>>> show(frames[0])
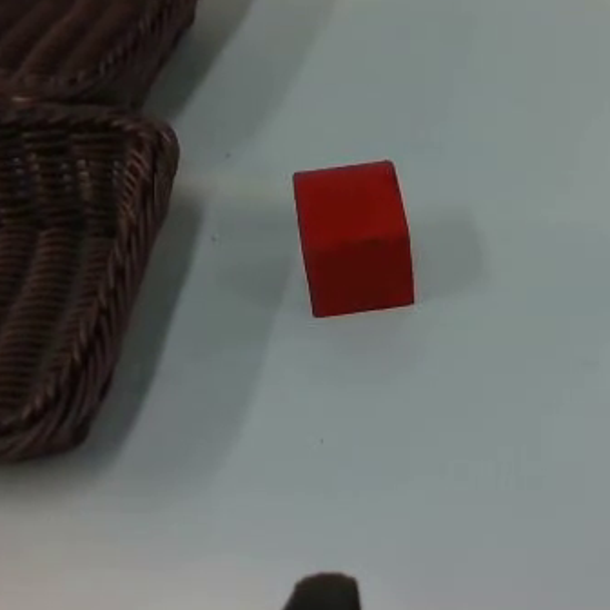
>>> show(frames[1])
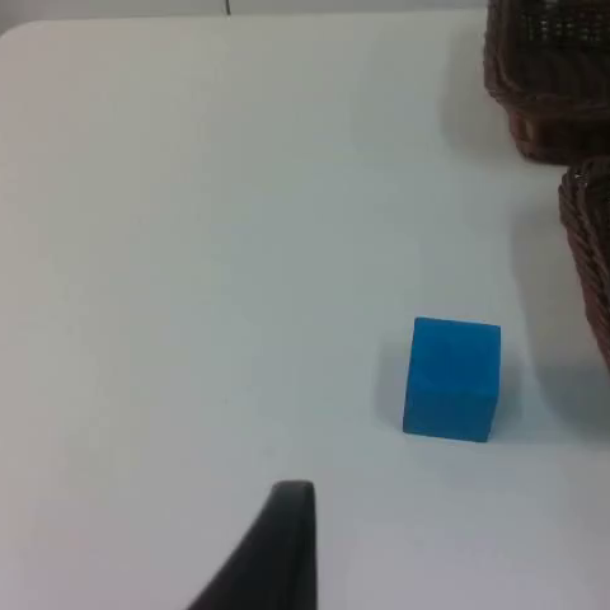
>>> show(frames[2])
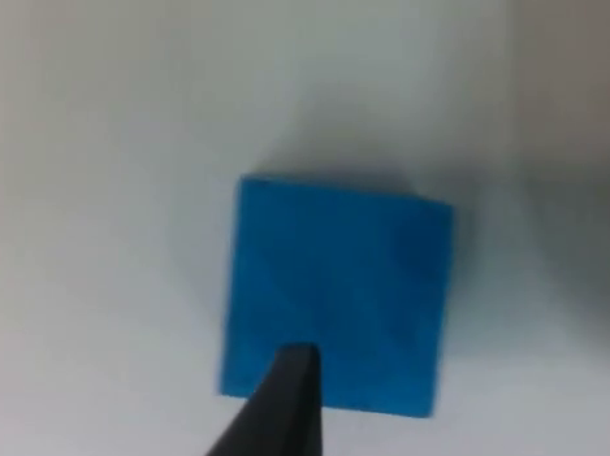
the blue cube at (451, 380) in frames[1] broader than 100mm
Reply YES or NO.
NO.
